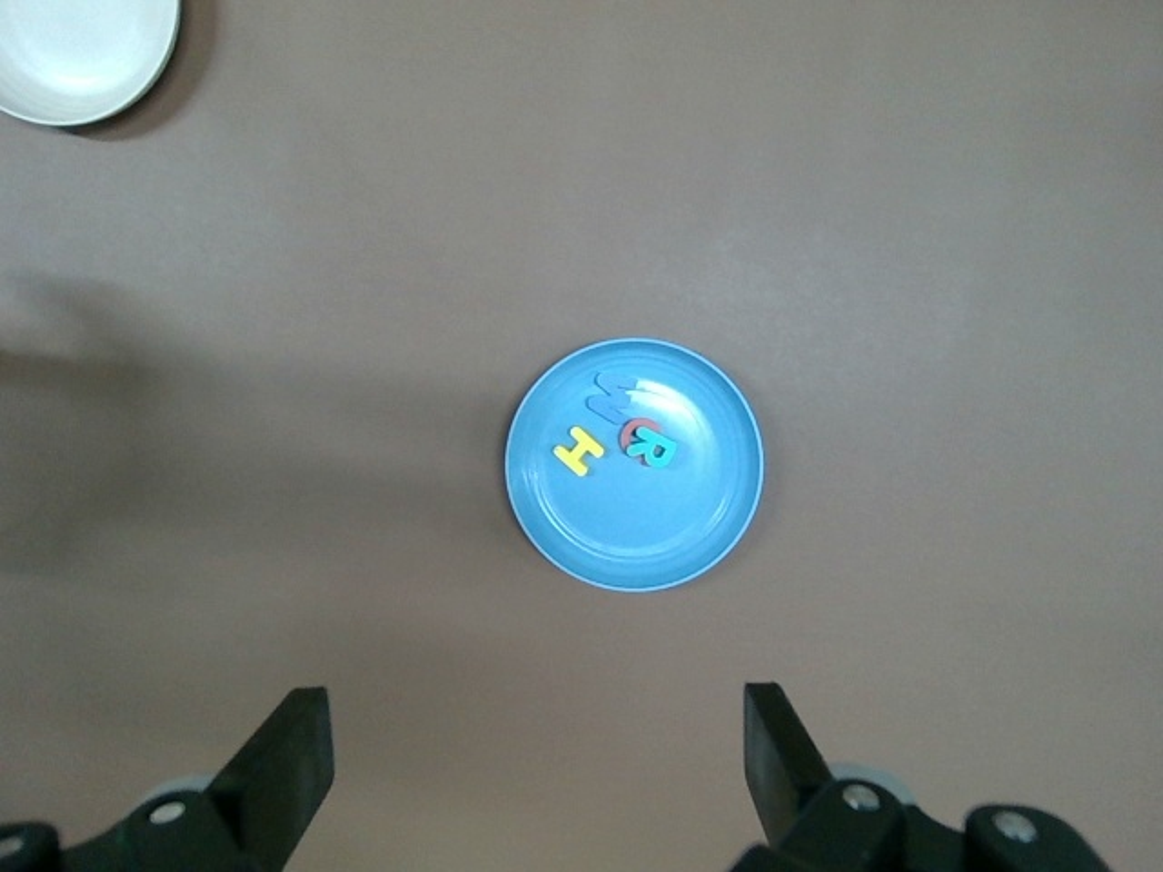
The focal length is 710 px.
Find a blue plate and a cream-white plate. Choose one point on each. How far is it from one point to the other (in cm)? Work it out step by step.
Blue plate: pixel (636, 445), depth: about 54.9 cm
Cream-white plate: pixel (79, 59), depth: about 54.7 cm
Offset across the image: about 53.2 cm
Depth offset = 54.9 - 54.7 = 0.2 cm
Straight-line distance = sqrt(offset across the image^2 + depth offset^2) = sqrt(53.2^2 + 0.2^2) = 53.2 cm
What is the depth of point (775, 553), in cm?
56.4
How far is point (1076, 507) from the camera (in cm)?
54.4
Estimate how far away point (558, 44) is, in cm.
53.0
